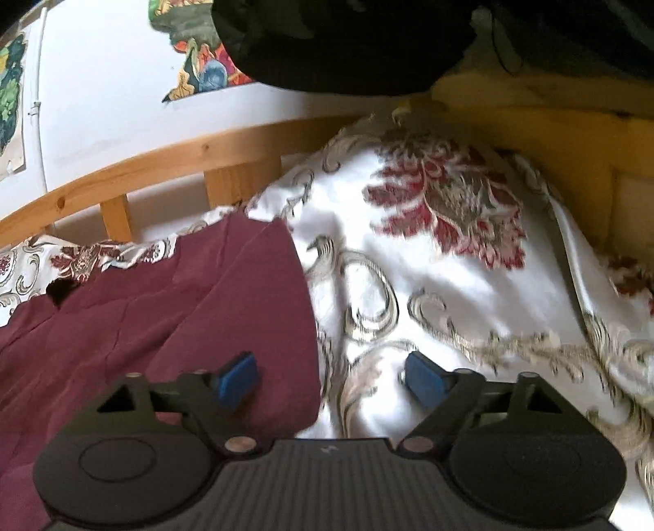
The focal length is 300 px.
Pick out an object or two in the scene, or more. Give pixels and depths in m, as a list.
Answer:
- bedspread (449, 294): 0.190 m

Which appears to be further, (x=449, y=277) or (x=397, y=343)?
(x=449, y=277)

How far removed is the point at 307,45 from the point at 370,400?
247 millimetres

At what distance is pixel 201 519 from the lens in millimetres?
34

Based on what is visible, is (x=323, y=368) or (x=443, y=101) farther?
(x=443, y=101)

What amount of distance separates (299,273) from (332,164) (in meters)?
0.161

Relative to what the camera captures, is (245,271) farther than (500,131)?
No

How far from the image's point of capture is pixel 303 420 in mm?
163

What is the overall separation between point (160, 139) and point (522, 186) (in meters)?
0.528

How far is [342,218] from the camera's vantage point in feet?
0.810

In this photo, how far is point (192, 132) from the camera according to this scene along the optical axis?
1.395 ft

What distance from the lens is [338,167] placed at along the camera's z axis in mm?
309

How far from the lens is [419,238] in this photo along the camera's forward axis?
0.217m

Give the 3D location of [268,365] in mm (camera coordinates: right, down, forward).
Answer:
(-38, 51, 182)

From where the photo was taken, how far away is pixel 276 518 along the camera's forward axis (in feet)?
0.119

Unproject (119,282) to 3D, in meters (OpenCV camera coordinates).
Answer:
(-0.242, -0.001, 0.288)

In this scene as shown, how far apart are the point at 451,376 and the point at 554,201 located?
0.207 m

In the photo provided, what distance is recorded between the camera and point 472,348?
0.159 metres
